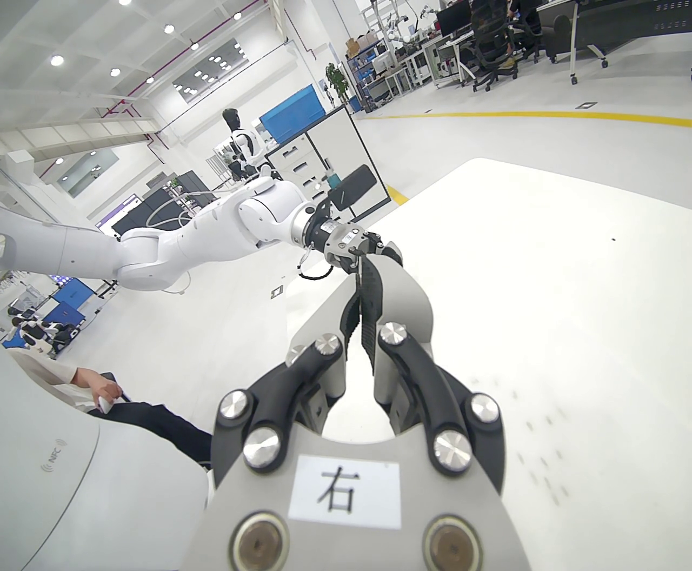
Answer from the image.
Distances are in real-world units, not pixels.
The vector from the spot at pixel 583,68 to the spot at pixel 552,147 has a length of 168.7 centimetres.
Of the spot at pixel 618,228 and the spot at pixel 552,147, the lower depth value goes to the spot at pixel 618,228.
From the viewpoint of this photo, the spot at pixel 533,535 is 17.9 centimetres away.
The spot at pixel 296,309 sits 58.4 centimetres from the camera.
The segment joining the spot at pixel 108,499 and the spot at pixel 221,205 has a length of 40.9 centimetres.
The spot at pixel 108,499 is at a depth of 26.2 centimetres.
